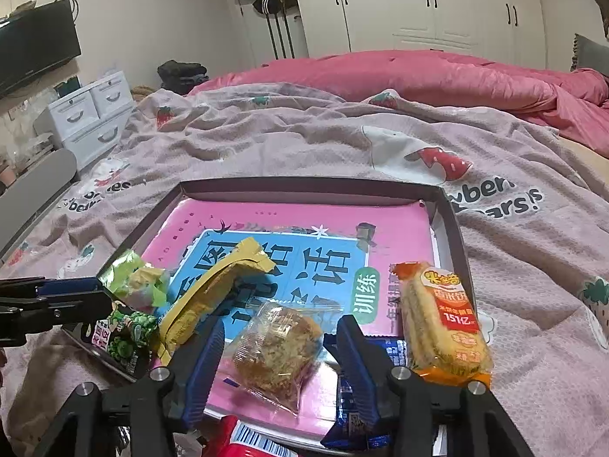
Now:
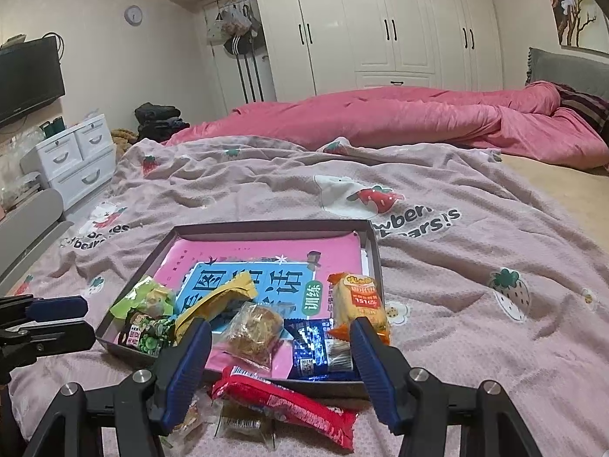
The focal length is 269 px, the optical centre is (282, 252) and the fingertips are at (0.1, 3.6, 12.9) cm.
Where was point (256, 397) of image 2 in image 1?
out of view
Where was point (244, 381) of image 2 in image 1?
out of view
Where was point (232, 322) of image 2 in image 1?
[244, 333]
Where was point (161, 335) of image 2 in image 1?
[138, 340]
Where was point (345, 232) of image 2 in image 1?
[408, 201]
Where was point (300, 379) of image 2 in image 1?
[346, 449]
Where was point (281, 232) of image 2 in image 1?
[320, 194]
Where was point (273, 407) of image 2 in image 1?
out of view
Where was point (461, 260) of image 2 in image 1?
[552, 258]
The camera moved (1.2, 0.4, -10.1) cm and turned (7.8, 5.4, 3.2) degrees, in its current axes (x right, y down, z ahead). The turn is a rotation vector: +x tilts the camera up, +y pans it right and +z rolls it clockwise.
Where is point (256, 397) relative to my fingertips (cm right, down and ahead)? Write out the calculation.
Match in image 1: out of view, so can't triangulate
Depth by eye ≈ 16.4 cm
Right of the camera ≈ -1.8 cm
Down from the camera ≈ 10.0 cm
Offset = (right, down, depth) - fingertips = (-1.8, 10.0, 16.4) - (0.1, 3.6, 12.9) = (-1.9, 6.4, 3.5) cm
Would the fingertips close on that exact spot? no
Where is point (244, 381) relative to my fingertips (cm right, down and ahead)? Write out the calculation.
Match in image 1: out of view, so can't triangulate
Depth by eye ≈ 16.8 cm
Right of the camera ≈ -2.6 cm
Down from the camera ≈ 8.9 cm
Offset = (right, down, depth) - fingertips = (-2.6, 8.9, 16.8) - (0.1, 3.6, 12.9) = (-2.7, 5.3, 3.9) cm
Would the fingertips close on that exact spot? no
